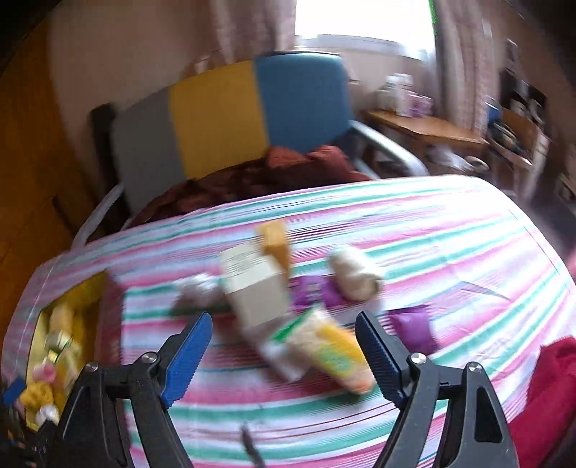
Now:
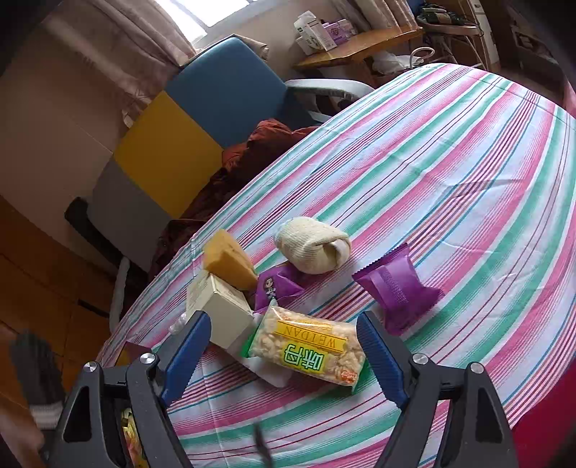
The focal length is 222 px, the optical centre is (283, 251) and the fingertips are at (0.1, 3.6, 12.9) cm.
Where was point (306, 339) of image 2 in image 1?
[343, 346]
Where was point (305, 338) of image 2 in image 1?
[342, 345]
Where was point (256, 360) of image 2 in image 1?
[280, 350]
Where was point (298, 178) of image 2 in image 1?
[349, 213]
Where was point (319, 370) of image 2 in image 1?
[344, 374]
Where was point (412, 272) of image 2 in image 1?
[427, 326]
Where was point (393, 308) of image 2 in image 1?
[410, 344]
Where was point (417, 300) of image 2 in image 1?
[425, 345]
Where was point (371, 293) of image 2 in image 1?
[397, 329]
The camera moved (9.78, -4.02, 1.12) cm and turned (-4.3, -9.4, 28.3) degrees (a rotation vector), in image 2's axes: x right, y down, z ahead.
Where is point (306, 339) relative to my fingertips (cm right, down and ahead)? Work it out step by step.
Match in image 1: (343, 346)
Lens distortion: too large to triangulate
Estimated depth ≈ 16.6 cm
Right of the camera ≈ 1.9 cm
Down from the camera ≈ 7.0 cm
From the fingertips = (right, down, depth) - fingertips = (1.9, 7.0, 16.6) - (0.1, 3.6, 12.9) = (1.8, 3.4, 3.7) cm
Between the fingers? no
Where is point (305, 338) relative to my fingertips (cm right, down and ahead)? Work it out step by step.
Match in image 1: (342, 345)
Lens distortion: too large to triangulate
Estimated depth ≈ 16.6 cm
Right of the camera ≈ 1.7 cm
Down from the camera ≈ 6.9 cm
From the fingertips = (right, down, depth) - fingertips = (1.7, 6.9, 16.6) - (0.1, 3.6, 12.9) = (1.6, 3.3, 3.7) cm
Between the fingers? no
